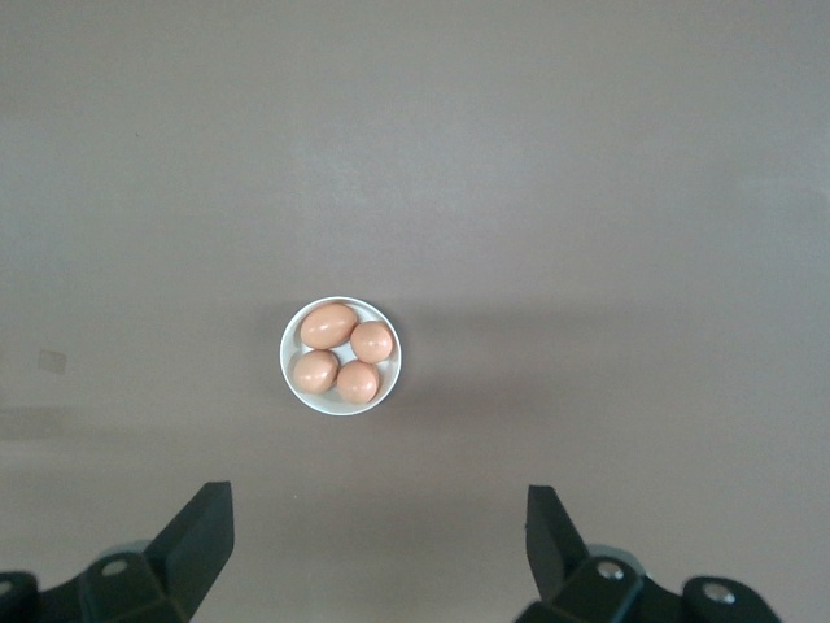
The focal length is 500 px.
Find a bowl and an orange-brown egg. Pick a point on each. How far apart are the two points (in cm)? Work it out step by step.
Bowl: at (327, 403), depth: about 50.1 cm
Orange-brown egg: at (315, 369), depth: about 49.0 cm
Offset in the image plane: about 3.6 cm
Depth offset = 50.1 - 49.0 = 1.1 cm
Straight-line distance = sqrt(offset in the image plane^2 + depth offset^2) = sqrt(3.6^2 + 1.1^2) = 3.8 cm
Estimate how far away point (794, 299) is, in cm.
52.2
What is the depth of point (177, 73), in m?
0.498
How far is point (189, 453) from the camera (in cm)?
55.3
